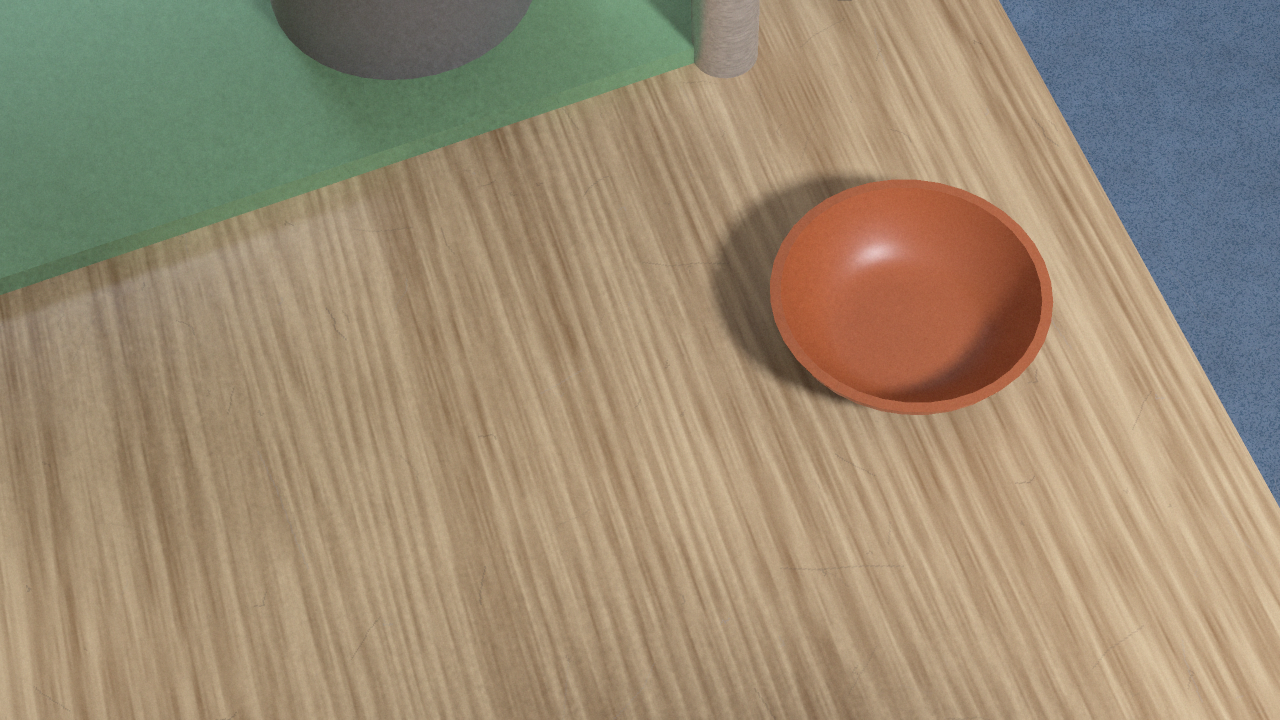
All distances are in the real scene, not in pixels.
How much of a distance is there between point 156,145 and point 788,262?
7.78 inches

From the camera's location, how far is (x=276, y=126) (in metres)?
0.602

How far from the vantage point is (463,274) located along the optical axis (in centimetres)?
58.0

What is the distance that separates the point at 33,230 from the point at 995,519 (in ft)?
0.956

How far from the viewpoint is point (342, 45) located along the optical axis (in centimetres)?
60.1

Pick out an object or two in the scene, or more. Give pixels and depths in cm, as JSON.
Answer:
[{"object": "bowl", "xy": [911, 296], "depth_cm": 56.6}]

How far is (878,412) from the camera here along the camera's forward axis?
1.806ft

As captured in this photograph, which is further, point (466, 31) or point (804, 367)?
point (466, 31)

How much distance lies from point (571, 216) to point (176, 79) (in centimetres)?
13.3

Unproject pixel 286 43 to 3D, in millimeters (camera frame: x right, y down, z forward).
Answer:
(-111, -99, 620)

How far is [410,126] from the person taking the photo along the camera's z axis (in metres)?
0.601

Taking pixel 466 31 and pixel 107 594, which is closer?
pixel 107 594

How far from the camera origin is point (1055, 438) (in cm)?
54.5

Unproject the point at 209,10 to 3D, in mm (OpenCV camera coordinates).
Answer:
(-137, -111, 628)

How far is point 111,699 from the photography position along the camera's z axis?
0.511 meters

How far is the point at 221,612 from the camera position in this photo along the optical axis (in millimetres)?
524

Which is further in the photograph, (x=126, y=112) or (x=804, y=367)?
(x=126, y=112)

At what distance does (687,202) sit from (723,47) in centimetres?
5.2
